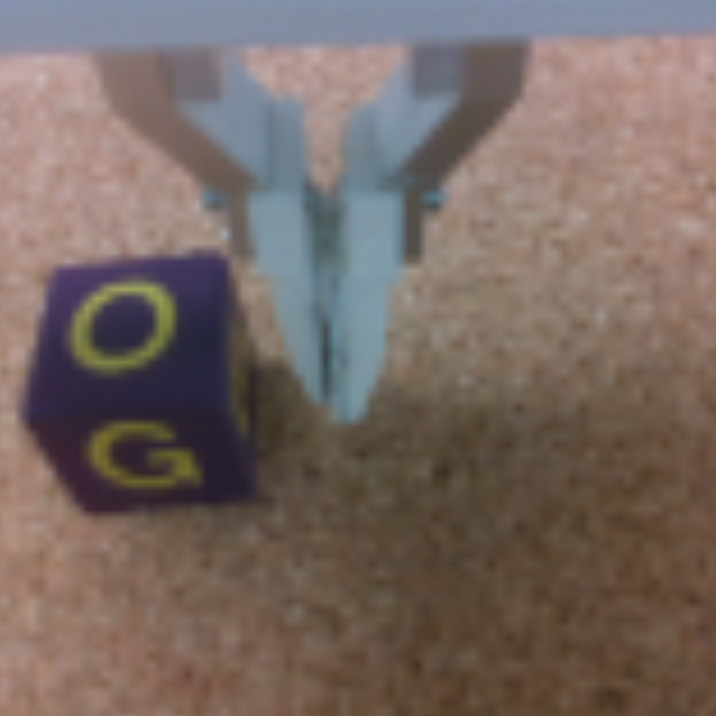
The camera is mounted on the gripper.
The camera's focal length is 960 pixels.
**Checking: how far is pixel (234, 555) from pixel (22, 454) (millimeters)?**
Estimated: 54 mm.

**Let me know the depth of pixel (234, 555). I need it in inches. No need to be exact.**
Its depth is about 7 in.

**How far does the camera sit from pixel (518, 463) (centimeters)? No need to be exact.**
Maybe 19 cm.

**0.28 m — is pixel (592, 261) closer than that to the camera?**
Yes

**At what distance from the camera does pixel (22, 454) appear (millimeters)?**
Looks like 204 mm.

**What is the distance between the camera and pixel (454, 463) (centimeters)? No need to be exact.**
Close to 19 cm.

